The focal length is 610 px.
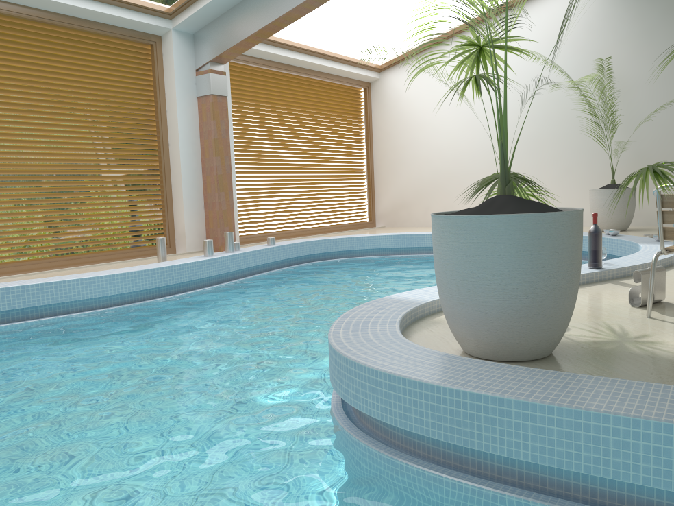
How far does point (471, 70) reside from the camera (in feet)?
13.1

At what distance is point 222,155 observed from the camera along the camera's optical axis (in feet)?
28.2

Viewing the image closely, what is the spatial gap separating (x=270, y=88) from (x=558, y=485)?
31.1 feet

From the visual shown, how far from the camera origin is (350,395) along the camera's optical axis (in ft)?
8.32

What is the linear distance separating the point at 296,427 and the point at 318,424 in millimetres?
101

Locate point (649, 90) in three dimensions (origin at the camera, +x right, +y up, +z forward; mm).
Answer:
(4964, 2572, 9691)

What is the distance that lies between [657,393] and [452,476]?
729 millimetres

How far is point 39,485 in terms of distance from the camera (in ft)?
7.27

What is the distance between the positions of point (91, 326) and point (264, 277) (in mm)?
2866

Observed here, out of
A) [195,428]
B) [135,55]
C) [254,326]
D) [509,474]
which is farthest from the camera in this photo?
[135,55]

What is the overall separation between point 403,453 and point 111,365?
7.34ft

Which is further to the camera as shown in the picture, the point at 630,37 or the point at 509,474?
the point at 630,37

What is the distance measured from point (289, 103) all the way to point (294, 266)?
3.72 metres

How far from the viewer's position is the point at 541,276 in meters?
2.47

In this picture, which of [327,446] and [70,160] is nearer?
[327,446]

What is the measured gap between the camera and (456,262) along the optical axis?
102 inches

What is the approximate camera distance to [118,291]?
589 cm

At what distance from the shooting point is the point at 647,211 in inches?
389

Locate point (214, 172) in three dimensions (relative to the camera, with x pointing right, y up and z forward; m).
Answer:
(-1.73, 1.13, 8.54)

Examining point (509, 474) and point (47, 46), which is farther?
point (47, 46)

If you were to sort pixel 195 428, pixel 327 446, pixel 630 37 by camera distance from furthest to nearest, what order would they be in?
pixel 630 37
pixel 195 428
pixel 327 446

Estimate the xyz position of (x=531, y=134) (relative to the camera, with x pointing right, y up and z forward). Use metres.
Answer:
(3.46, 2.11, 10.83)

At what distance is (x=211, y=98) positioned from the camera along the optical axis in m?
8.42
